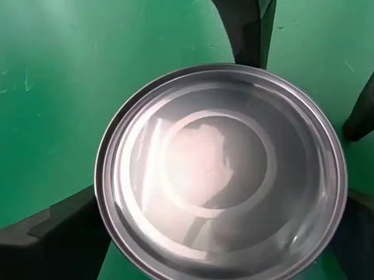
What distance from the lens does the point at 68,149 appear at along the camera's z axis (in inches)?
5.22

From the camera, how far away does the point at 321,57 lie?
141 mm

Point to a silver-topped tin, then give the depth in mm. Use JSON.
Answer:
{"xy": [221, 168], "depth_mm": 89}

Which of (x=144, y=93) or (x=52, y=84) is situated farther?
(x=52, y=84)

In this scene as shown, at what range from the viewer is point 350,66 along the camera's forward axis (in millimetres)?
135

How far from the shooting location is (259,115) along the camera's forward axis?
0.092m

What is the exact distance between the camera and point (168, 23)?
0.169 metres

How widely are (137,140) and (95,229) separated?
0.033m

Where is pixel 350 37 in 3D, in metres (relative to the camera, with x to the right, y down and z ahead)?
(0.096, -0.060, 0.145)

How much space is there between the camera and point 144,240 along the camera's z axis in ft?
0.264

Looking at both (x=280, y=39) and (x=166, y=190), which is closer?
(x=166, y=190)

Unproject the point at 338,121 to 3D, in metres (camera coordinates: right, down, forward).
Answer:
(0.075, -0.009, 0.121)

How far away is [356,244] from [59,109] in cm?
15.3

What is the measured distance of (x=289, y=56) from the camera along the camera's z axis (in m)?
0.144

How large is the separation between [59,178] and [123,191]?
0.183ft

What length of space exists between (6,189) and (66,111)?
0.049 metres

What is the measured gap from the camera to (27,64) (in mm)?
167

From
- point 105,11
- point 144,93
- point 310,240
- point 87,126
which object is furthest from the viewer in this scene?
point 105,11
